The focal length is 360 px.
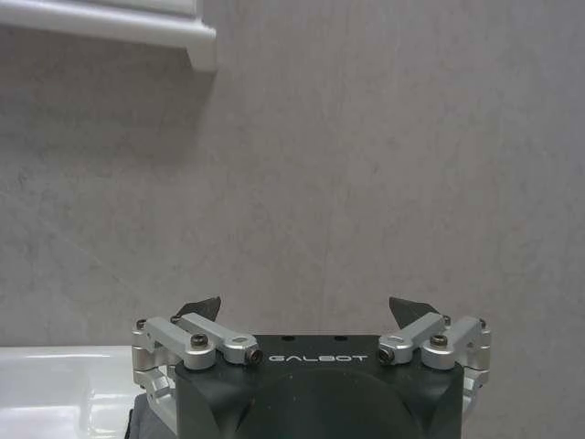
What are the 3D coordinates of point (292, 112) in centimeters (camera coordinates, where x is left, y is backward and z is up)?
(-0.8, -47.6, 14.6)

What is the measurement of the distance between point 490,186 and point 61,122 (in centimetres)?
60.2

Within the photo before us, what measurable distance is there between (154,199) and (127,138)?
83 mm

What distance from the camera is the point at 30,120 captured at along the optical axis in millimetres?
422

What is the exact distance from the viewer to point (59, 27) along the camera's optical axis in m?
0.324

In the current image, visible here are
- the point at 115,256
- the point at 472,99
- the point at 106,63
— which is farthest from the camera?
the point at 472,99

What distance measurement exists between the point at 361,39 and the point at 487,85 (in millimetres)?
204

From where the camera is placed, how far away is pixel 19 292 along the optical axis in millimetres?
452

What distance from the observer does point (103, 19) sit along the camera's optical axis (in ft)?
1.061

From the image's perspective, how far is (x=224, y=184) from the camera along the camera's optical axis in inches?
18.74

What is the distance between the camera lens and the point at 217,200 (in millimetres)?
478

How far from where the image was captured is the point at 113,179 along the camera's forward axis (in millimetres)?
450

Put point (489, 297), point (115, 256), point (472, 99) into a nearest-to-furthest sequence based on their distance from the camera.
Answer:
point (115, 256) < point (472, 99) < point (489, 297)

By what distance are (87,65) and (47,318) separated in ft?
1.069

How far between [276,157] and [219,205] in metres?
0.100

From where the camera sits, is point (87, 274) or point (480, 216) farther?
point (480, 216)

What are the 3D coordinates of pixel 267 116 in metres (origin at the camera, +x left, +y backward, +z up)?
(0.026, -0.471, 0.140)

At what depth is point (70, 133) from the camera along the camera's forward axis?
0.432 meters

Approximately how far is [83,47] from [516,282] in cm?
71.2

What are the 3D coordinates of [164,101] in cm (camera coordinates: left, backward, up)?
(15.4, -44.5, 15.2)

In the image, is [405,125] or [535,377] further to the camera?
[535,377]

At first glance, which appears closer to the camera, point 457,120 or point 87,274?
point 87,274

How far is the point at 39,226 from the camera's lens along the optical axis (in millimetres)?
443
